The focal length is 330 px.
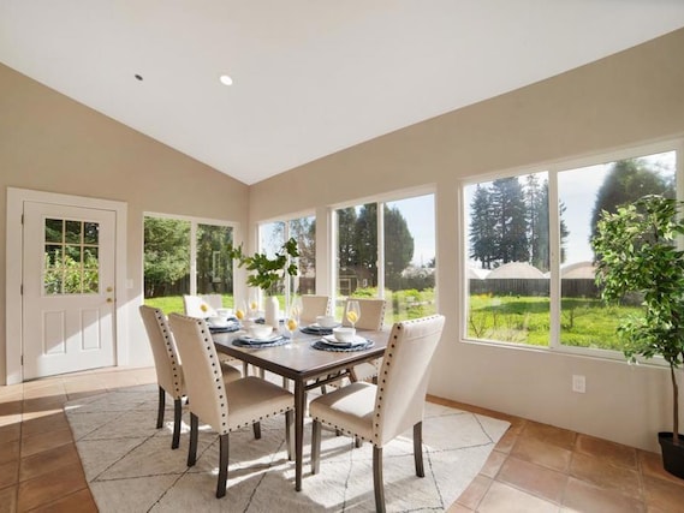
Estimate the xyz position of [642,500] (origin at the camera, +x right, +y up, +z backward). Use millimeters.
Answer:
(1568, -1280, -1812)

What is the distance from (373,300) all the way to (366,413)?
3.96ft

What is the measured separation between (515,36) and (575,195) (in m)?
1.23

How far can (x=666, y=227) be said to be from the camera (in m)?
1.97

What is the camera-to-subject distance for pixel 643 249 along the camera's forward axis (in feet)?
6.55

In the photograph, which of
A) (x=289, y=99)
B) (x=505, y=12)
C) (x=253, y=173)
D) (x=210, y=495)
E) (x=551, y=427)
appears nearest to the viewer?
(x=210, y=495)

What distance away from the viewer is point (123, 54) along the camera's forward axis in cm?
293

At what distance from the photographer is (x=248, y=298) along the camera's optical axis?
16.9ft

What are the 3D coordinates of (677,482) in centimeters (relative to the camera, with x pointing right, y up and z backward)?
(188, -128, -196)

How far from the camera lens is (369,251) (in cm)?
385

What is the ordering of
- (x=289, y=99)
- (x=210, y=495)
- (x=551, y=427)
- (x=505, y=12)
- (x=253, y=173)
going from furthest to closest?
(x=253, y=173) > (x=289, y=99) > (x=551, y=427) > (x=505, y=12) > (x=210, y=495)

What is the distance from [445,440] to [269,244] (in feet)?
12.2

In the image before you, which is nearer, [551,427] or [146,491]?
[146,491]

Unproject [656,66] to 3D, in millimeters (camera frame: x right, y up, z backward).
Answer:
(2018, 1222, -2230)

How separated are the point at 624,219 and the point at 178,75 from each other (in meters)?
3.75

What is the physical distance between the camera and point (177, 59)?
2.89 m

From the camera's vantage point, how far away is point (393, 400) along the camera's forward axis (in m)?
1.67

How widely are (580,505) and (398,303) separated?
208 cm

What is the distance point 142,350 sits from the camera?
4145 mm

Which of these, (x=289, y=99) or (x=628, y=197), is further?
(x=289, y=99)

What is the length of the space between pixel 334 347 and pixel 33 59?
4.17 m

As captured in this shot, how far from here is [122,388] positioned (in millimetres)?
3302

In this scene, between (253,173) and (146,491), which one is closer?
(146,491)
